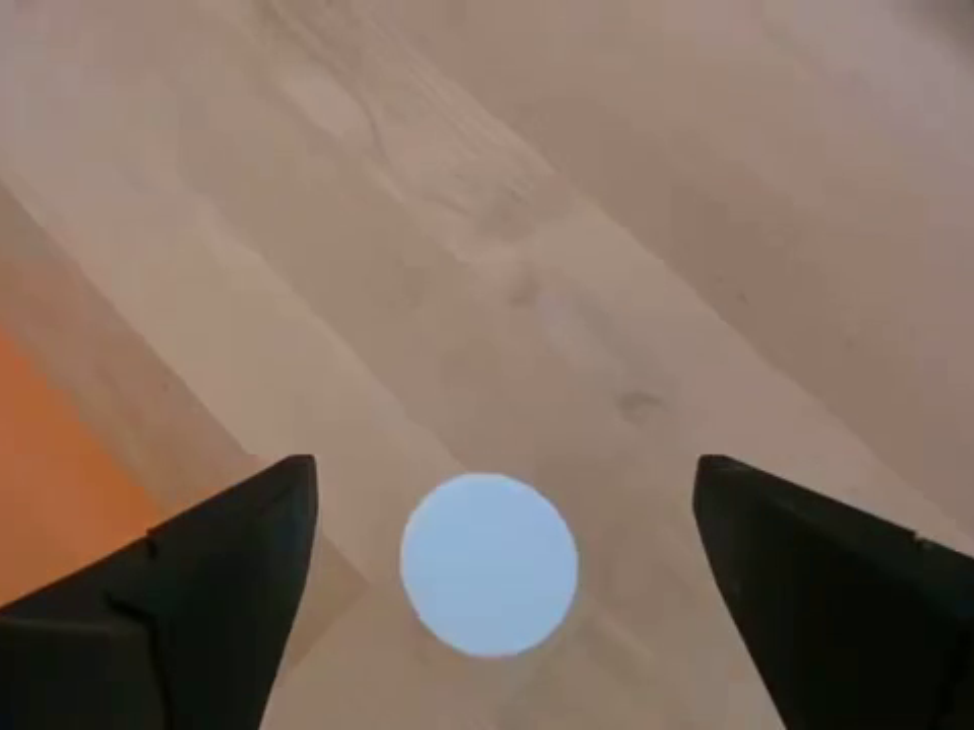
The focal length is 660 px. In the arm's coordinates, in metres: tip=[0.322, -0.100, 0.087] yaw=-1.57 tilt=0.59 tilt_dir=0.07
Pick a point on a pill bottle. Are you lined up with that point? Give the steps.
Pill bottle: at (490, 562)
Going straight down, the gripper lands at: (493, 501)
Error right in the picture ~ -0.002 m
Error up in the picture ~ -0.019 m
Picture right, in the arm's axes = (cos(yaw), sin(yaw)) = (cos(-1.57), sin(-1.57)) = (0.001, -1.000)
Picture up, in the arm's axes = (-sin(yaw), cos(yaw)) = (1.000, 0.001)
Move = error right * picture right + error up * picture up = -0.002 * (0.001, -1.000) + (-0.019) * (1.000, 0.001) = (-0.019, 0.002) m
Target = tip + move = (0.322, -0.100) + (-0.019, 0.002) = (0.303, -0.098) m
Length of the move = sqrt((-0.019)**2 + 0.002**2) = 0.019 m
Lined up (within 0.02 m)? 0.019 < 0.02, so yes
